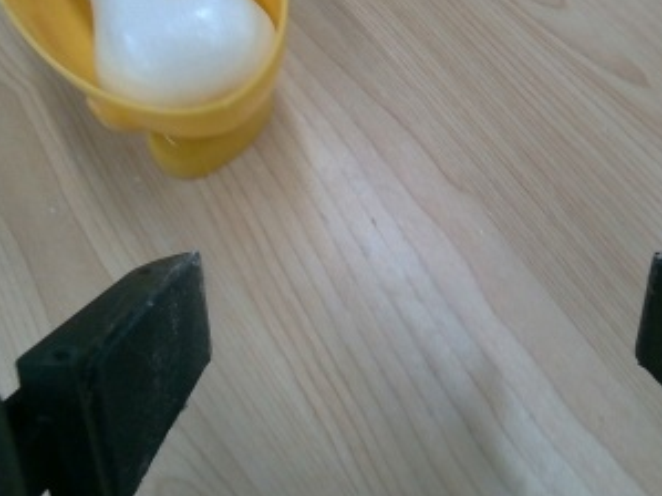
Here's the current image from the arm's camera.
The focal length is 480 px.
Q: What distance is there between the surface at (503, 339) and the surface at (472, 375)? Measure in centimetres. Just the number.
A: 1.6
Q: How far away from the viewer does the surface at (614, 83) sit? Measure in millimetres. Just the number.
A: 183
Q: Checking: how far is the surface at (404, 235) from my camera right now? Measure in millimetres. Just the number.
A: 165
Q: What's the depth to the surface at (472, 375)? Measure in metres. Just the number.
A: 0.147
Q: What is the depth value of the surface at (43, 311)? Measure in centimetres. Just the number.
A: 16.3
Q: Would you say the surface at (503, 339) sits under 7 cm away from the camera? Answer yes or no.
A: no
